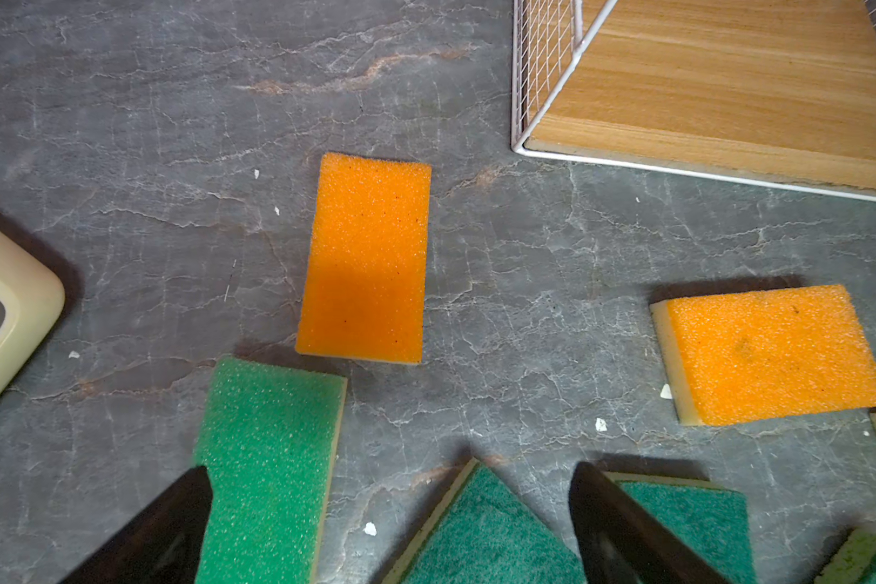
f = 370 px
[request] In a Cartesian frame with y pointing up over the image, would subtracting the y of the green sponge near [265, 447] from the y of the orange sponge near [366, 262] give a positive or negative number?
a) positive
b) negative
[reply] a
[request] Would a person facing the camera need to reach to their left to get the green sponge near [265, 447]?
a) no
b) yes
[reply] a
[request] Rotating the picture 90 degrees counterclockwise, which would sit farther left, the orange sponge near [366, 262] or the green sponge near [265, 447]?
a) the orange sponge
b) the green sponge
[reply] a
